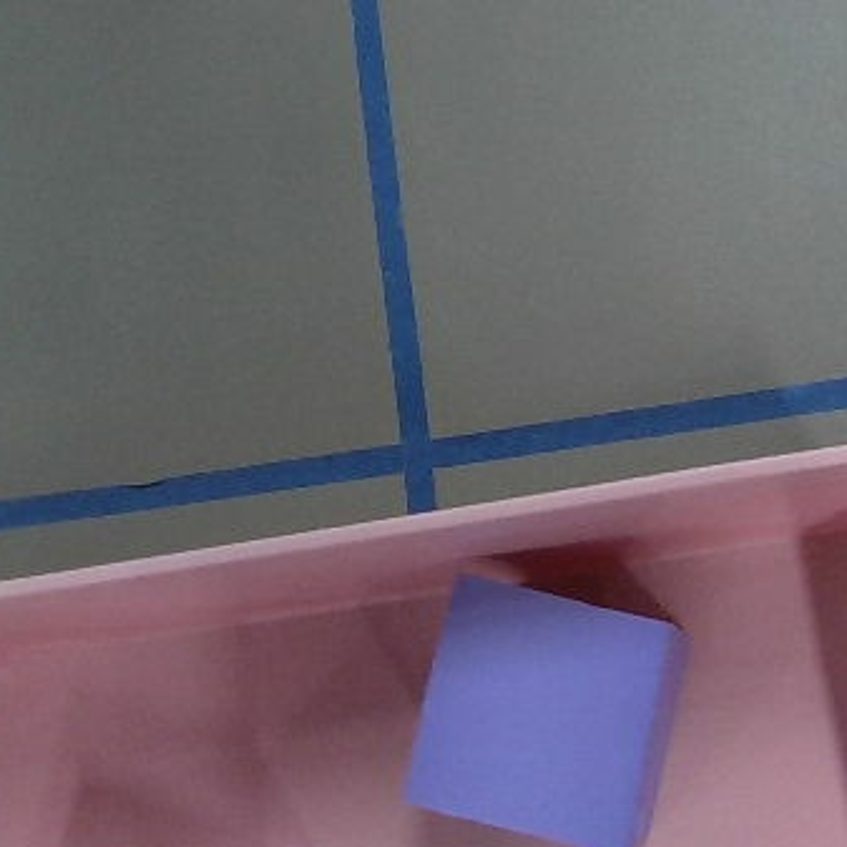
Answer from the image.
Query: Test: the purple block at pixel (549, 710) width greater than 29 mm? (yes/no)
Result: yes
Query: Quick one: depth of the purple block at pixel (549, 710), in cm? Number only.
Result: 30.4
